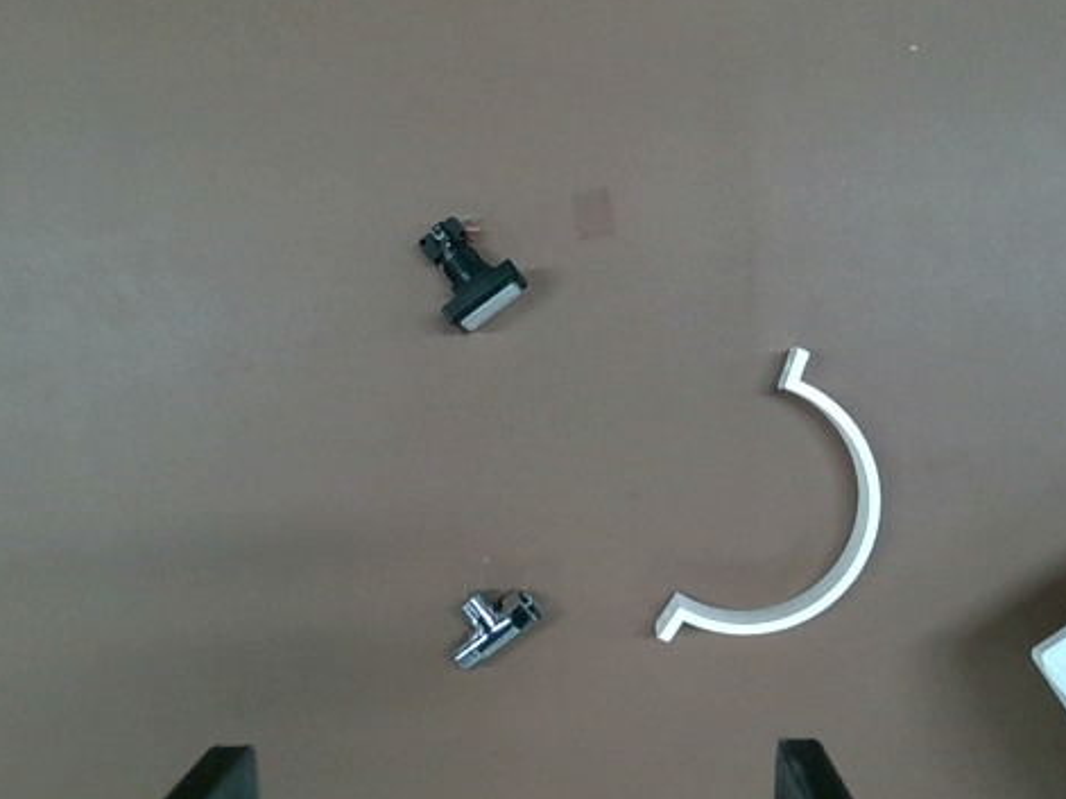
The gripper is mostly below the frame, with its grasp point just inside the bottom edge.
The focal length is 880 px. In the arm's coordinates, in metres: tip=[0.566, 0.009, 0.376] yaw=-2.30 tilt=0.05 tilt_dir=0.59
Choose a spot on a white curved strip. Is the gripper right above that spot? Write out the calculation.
White curved strip: pixel (684, 612)
Where the gripper would land: (589, 484)
Offset right in the picture: about 0.057 m
Offset up in the picture: about -0.078 m
Picture right, in the arm's axes = (cos(yaw), sin(yaw)) = (cos(-2.30), sin(-2.30)) = (-0.666, -0.746)
Picture up, in the arm's axes = (-sin(yaw), cos(yaw)) = (0.746, -0.666)
Move = offset right * picture right + offset up * picture up = 0.057 * (-0.666, -0.746) + (-0.078) * (0.746, -0.666) = (-0.096, 0.009) m
Goal = tip + move = (0.566, 0.009) + (-0.096, 0.009) = (0.470, 0.018) m
Distance to move = sqrt((-0.096)^2 + 0.009^2) = 0.096 m
Lined up (within 0.02 m)? 0.096 >= 0.02, so no
